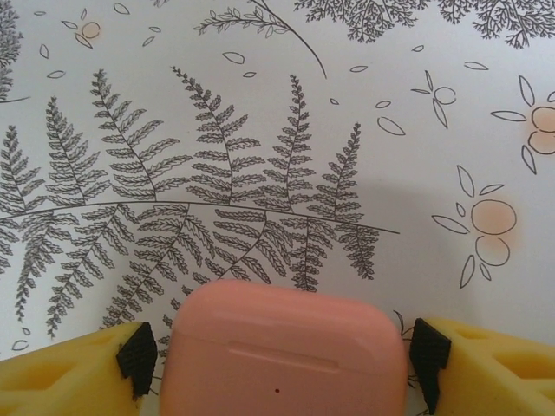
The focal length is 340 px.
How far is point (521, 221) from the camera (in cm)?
9.9
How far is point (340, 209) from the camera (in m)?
0.105
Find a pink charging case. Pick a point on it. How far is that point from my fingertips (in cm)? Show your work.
Where the fingertips would meet: pixel (284, 336), depth ≈ 9.3 cm
Pink charging case: pixel (258, 350), depth ≈ 7.8 cm
Ahead = object depth - fingertip depth = 7.8 - 9.3 = -1.5 cm
Right of the fingertips ≈ -0.6 cm
Down from the fingertips ≈ -0.3 cm
Total distance = √(ahead² + right² + down²) = √((-1.5)² + (-0.6)² + (-0.3)²) = 1.6 cm
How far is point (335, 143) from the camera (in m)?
0.110
